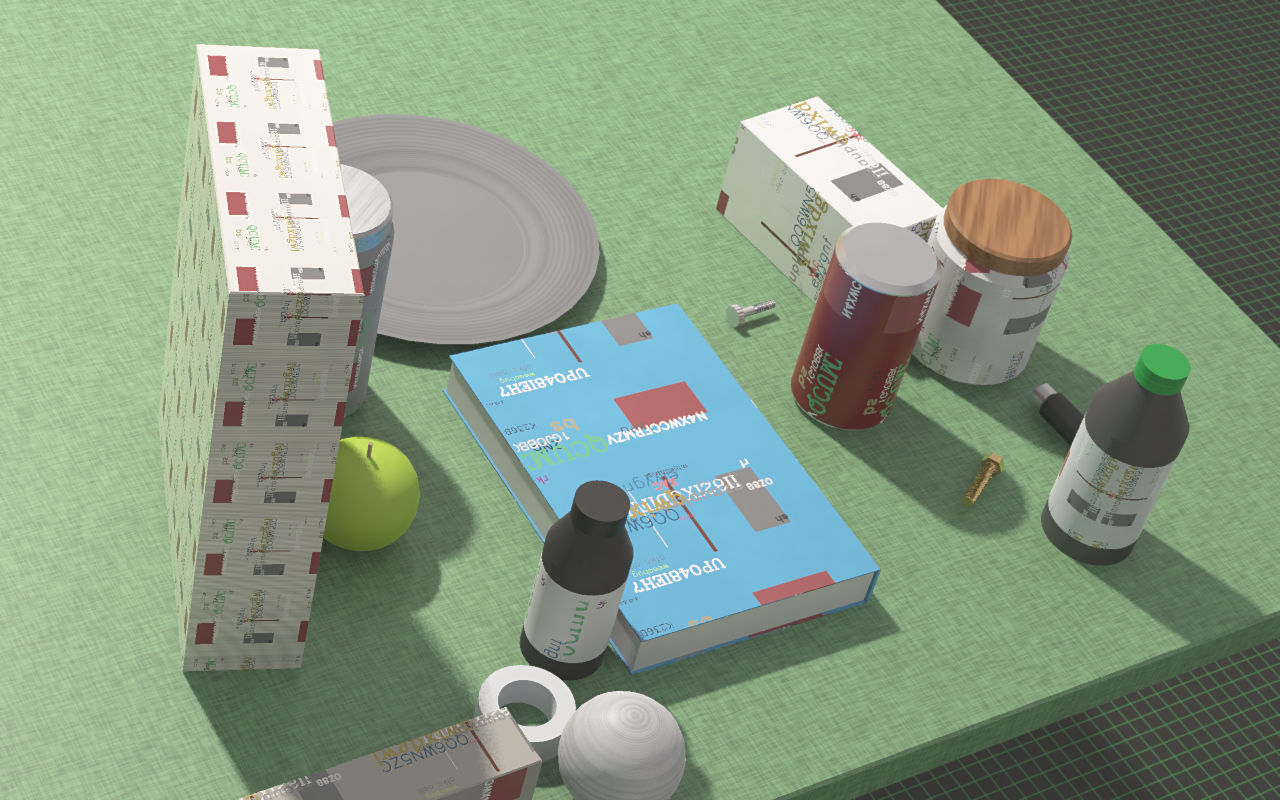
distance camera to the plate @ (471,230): 1.66 metres
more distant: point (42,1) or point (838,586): point (42,1)
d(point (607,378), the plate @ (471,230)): 0.18 metres
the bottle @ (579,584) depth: 1.35 metres
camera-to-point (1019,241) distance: 1.59 metres
